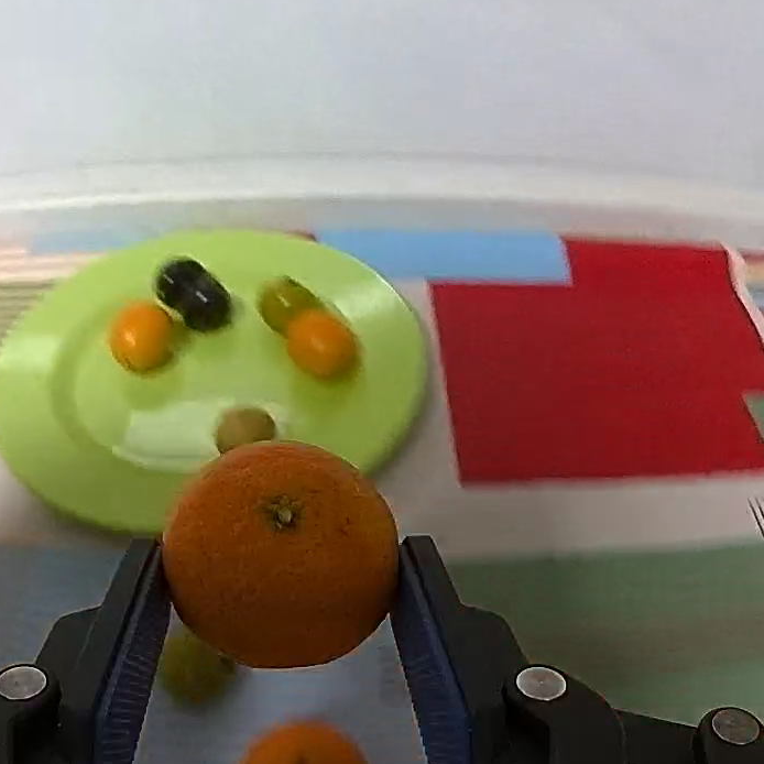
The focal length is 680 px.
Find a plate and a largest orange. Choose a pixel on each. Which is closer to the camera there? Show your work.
Plate: at (108, 443), depth ≈ 30.9 cm
Largest orange: at (280, 542), depth ≈ 10.2 cm
Depths: 10.2 < 30.9
Closer: largest orange
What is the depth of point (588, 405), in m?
0.316
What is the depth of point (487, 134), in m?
0.381
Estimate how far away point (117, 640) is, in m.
0.087
